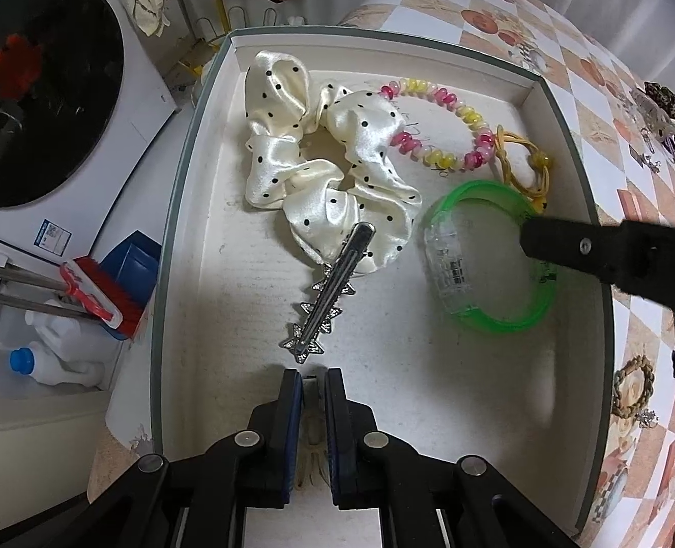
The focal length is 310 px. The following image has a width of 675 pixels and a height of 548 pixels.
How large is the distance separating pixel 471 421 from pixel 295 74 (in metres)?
0.18

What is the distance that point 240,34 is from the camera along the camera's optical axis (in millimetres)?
144

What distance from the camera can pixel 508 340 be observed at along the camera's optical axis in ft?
0.46

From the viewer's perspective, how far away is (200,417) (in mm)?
123

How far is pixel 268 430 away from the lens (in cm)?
7.9

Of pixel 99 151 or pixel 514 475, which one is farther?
pixel 99 151

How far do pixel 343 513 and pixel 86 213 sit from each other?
2.836 ft

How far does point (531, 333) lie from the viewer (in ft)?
0.47

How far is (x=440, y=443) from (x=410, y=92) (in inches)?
7.79

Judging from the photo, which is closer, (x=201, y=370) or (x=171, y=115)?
(x=201, y=370)

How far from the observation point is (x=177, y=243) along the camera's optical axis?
11.5cm

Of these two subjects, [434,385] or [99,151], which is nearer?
[434,385]

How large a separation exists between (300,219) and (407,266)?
0.06m

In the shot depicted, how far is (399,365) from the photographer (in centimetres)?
13.4

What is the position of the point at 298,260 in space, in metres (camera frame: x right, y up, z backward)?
(-0.018, 0.006, -0.143)

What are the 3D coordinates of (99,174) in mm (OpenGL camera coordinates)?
(-603, 273, -609)

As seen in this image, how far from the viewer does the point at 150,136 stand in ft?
2.46

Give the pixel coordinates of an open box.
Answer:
(581, 194)
